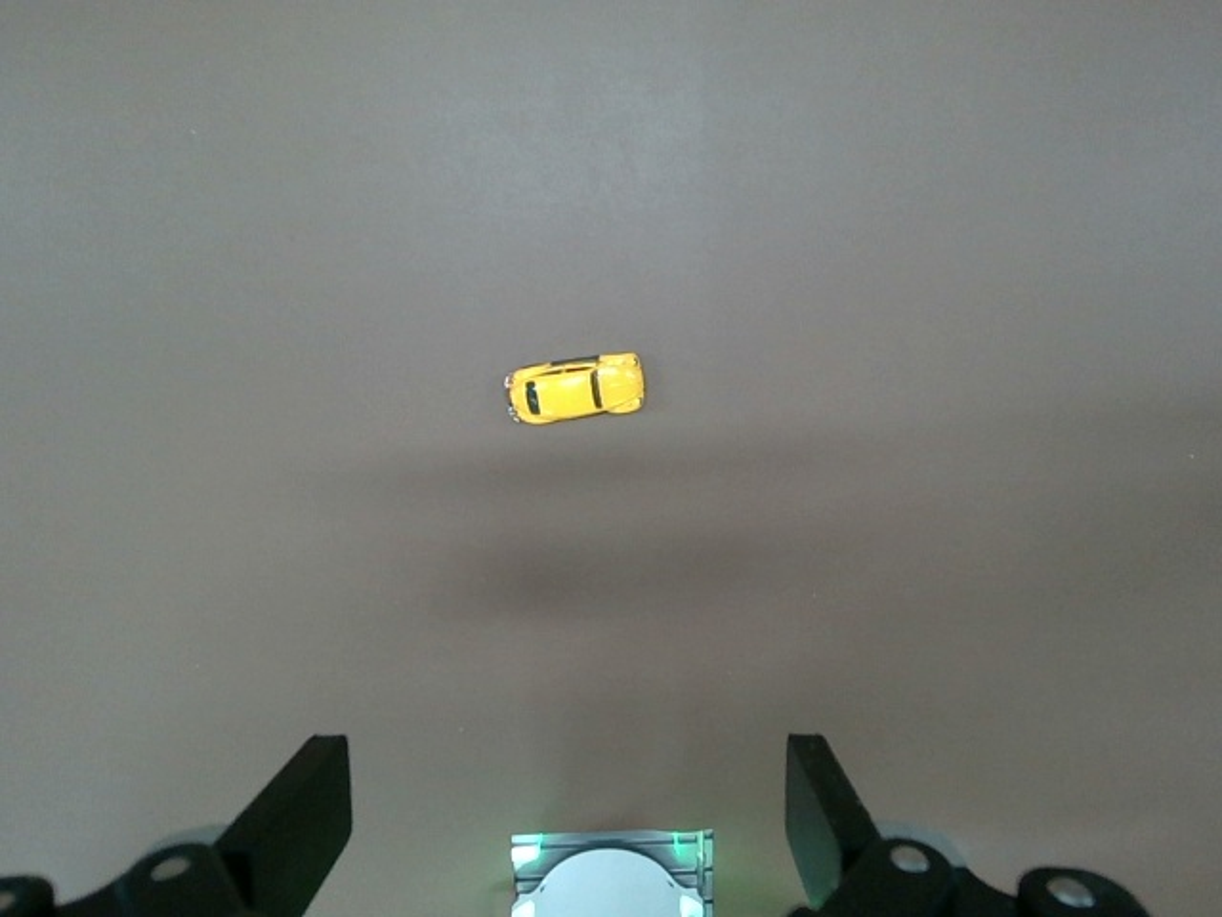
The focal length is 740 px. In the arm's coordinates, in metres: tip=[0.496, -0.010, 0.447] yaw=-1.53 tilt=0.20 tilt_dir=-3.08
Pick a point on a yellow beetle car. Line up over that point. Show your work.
Yellow beetle car: pixel (562, 390)
Where the gripper would land: (600, 391)
Error right in the image ≈ -0.029 m
Error up in the image ≈ 0.002 m
Image right, in the arm's axes = (cos(yaw), sin(yaw)) = (cos(-1.53), sin(-1.53)) = (0.041, -0.999)
Image up, in the arm's axes = (-sin(yaw), cos(yaw)) = (0.999, 0.041)
Move = error right × image right + error up × image up = -0.029 × (0.041, -0.999) + 0.002 × (0.999, 0.041) = (0.001, 0.029) m
New position = tip + move = (0.496, -0.010) + (0.001, 0.029) = (0.497, 0.019) m
Length of the move = √(0.001² + 0.029²) = 0.029 m
Already lined up (within 0.02 m)? 0.029 ≥ 0.02, so no
